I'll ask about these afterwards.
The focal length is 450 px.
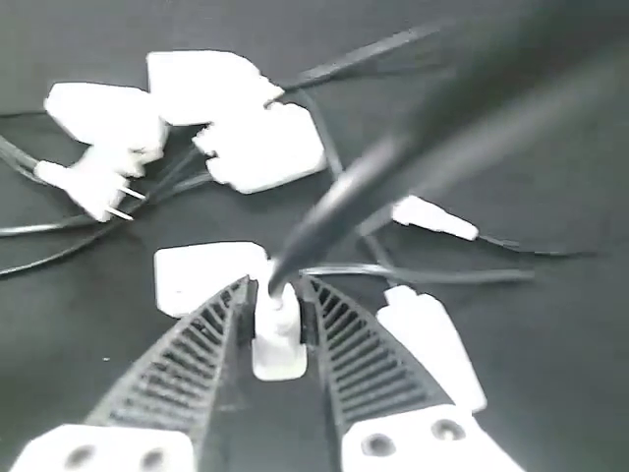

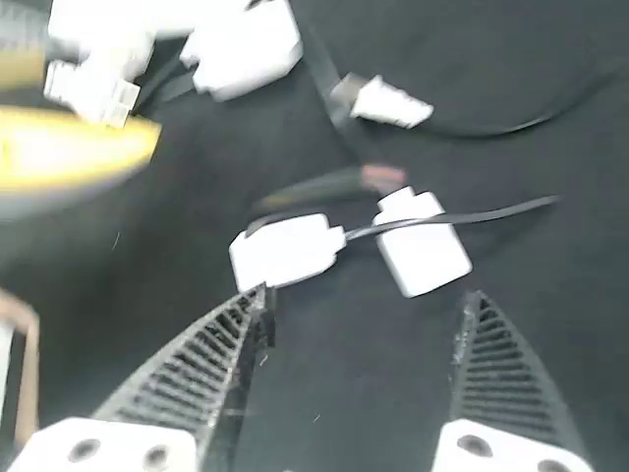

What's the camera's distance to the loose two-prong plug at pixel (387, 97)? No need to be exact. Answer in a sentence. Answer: From the viewpoint of this photo, the loose two-prong plug at pixel (387, 97) is 25 cm away.
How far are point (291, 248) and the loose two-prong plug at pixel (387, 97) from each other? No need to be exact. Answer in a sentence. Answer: A straight line from point (291, 248) to the loose two-prong plug at pixel (387, 97) would be 10 cm long.
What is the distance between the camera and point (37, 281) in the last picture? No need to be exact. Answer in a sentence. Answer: By my estimate, point (37, 281) in the last picture is 25 cm from the camera.
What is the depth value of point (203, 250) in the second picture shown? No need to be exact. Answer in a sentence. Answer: Point (203, 250) in the second picture shown sits 25 cm from the camera.
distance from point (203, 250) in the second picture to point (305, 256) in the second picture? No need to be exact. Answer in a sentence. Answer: distance from point (203, 250) in the second picture to point (305, 256) in the second picture is roughly 6 cm
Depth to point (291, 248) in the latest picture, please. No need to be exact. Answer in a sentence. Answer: The picture puts point (291, 248) in the latest picture at a depth of 24 cm.
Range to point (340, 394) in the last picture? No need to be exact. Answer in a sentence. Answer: Seen from the camera, point (340, 394) in the last picture lies at a depth of 24 cm.
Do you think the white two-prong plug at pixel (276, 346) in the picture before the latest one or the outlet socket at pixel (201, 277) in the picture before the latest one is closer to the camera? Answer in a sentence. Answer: In the comparison between the white two-prong plug at pixel (276, 346) in the picture before the latest one and the outlet socket at pixel (201, 277) in the picture before the latest one, the closer to the camera is the white two-prong plug.
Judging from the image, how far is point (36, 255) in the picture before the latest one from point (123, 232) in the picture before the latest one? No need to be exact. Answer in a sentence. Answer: The distance from point (36, 255) in the picture before the latest one to point (123, 232) in the picture before the latest one is 4 cm.
